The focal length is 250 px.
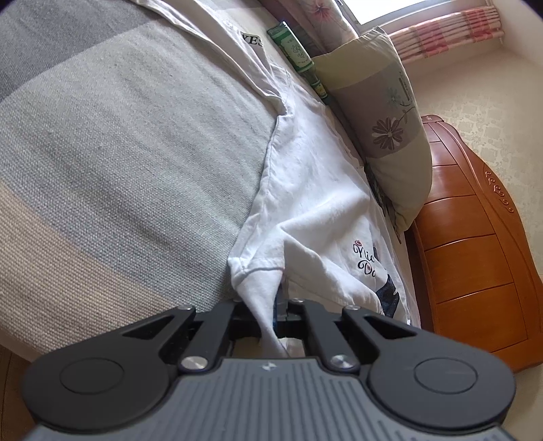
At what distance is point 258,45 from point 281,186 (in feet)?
0.83

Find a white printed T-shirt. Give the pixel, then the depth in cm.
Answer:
(315, 189), 27.5 cm

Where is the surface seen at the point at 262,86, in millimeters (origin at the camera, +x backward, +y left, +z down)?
(-271, 7, -172)

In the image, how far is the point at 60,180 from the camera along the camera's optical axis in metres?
0.08

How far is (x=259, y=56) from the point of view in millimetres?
306

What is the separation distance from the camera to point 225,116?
0.622 ft

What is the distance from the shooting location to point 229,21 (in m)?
0.28

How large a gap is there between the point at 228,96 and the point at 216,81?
0.062 feet

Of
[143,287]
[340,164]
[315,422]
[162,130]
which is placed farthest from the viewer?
[340,164]

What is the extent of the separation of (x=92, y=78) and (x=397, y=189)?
820 mm

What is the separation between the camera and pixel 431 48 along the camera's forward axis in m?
1.59

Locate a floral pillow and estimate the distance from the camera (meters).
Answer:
[383, 129], 0.620 meters

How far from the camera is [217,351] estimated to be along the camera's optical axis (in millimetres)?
65

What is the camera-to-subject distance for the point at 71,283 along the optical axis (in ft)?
0.24

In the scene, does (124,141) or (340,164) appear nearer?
(124,141)

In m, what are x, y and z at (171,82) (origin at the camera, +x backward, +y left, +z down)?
(-0.147, 0.068, -0.103)

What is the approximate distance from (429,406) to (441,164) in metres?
1.56

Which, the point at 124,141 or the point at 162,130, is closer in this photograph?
the point at 124,141

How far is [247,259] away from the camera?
0.468ft
